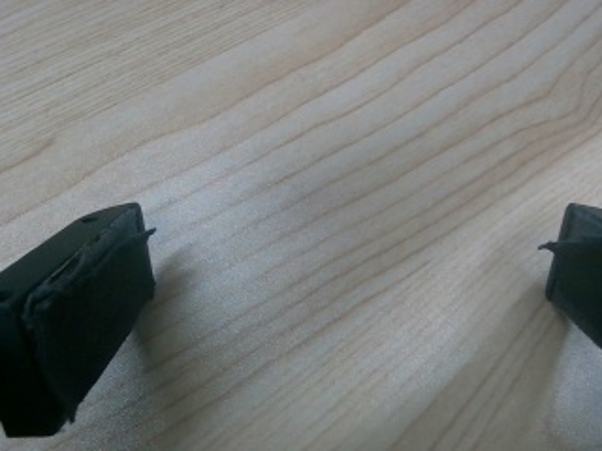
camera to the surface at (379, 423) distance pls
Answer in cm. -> 10.8 cm
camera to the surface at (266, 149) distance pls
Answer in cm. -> 13.5 cm
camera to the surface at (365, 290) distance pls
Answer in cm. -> 11.9 cm
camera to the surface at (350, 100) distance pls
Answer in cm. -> 14.0 cm
